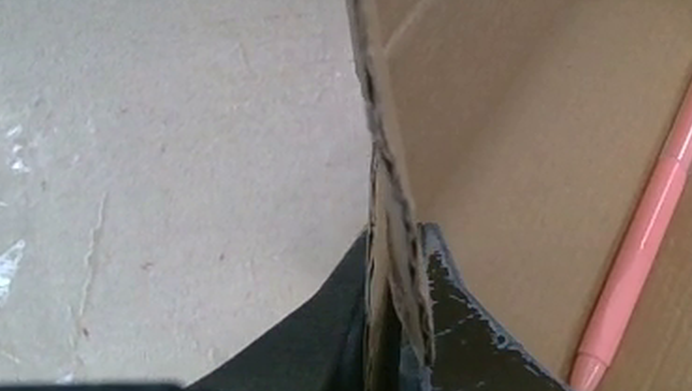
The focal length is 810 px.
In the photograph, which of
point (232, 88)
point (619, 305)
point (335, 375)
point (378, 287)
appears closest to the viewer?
point (335, 375)

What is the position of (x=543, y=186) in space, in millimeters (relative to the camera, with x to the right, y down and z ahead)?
(61, -3, 245)

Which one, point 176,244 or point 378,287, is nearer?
point 378,287

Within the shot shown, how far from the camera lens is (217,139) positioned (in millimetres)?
262

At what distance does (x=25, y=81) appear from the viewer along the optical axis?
0.848 feet

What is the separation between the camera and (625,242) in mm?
249

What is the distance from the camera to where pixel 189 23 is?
0.885 ft

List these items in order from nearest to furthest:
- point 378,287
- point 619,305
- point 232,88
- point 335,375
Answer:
point 335,375, point 378,287, point 619,305, point 232,88

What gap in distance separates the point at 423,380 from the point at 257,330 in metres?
0.175

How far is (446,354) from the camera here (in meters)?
0.088

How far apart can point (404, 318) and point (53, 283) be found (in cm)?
17.2

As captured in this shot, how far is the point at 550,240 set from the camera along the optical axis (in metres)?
0.244

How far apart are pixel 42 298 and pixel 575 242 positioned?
0.157 meters

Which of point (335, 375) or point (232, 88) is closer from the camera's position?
point (335, 375)

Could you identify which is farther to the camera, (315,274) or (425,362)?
(315,274)

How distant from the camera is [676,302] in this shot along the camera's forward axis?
9.39 inches

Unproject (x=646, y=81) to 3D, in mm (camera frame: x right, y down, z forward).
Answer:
(102, -39, 262)

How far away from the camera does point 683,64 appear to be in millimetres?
268

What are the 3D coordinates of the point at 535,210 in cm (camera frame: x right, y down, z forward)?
(5.8, 0.5, 24.3)

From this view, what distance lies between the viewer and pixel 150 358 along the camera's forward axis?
0.806 feet

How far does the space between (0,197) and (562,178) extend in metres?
0.168

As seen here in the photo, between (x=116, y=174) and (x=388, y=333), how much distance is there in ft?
0.577
